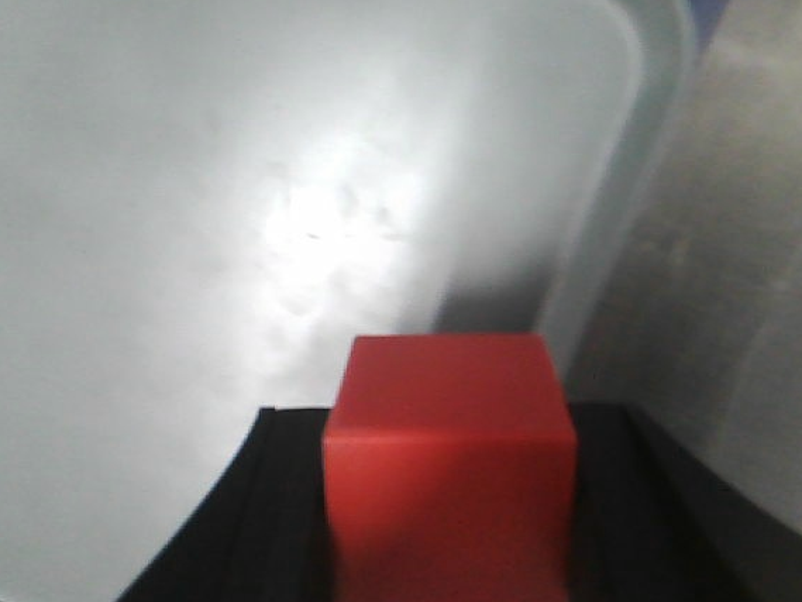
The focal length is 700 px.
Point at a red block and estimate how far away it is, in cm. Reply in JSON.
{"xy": [451, 436], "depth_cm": 9.2}
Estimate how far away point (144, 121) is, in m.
0.199
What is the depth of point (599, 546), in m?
0.083
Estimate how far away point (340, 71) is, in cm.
19.5
